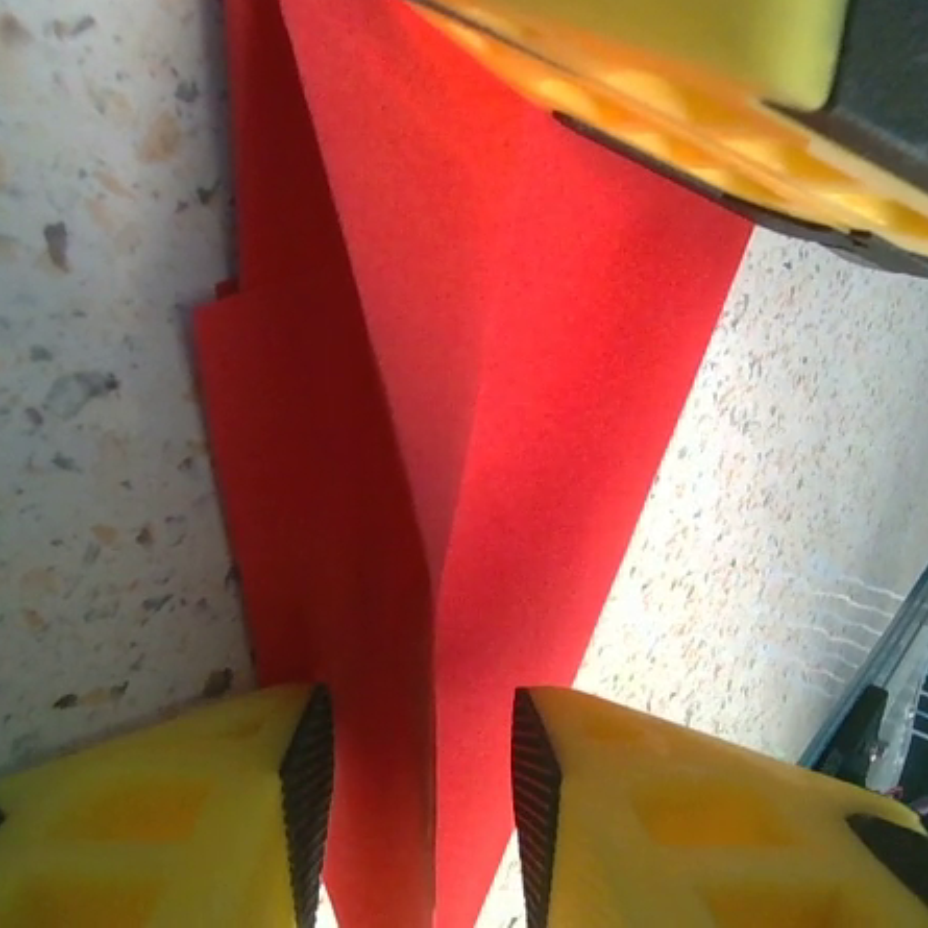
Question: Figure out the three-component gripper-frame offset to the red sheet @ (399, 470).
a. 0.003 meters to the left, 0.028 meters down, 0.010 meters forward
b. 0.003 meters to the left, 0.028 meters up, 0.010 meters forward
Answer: b

